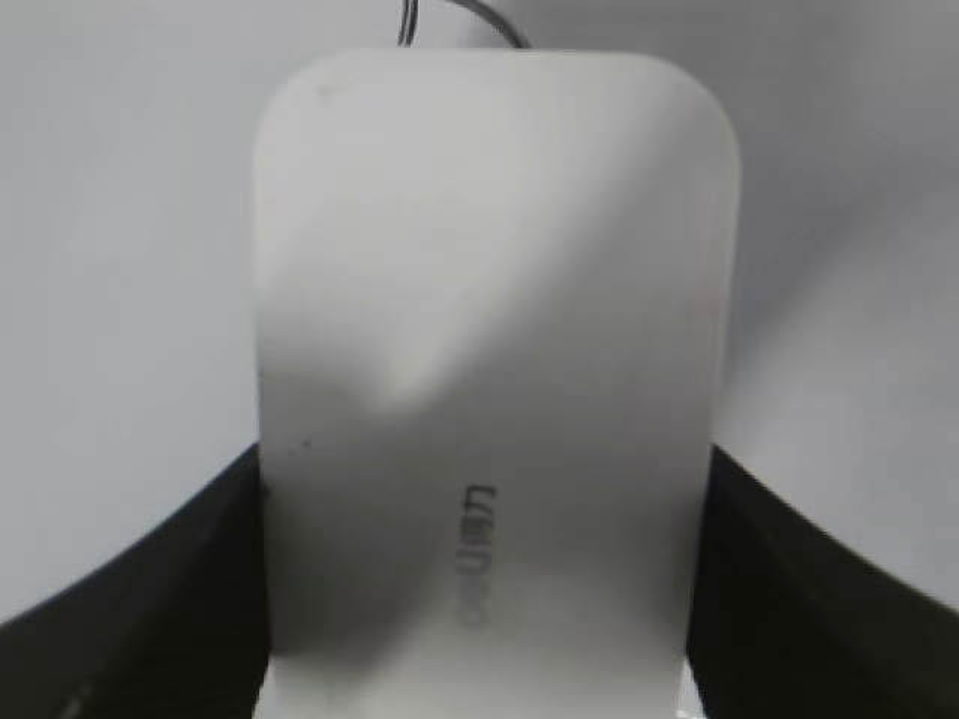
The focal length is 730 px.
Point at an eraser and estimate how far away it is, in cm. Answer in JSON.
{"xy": [495, 375], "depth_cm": 9.3}
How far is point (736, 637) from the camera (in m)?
0.089
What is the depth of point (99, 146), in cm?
20.4
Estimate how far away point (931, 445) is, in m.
0.182
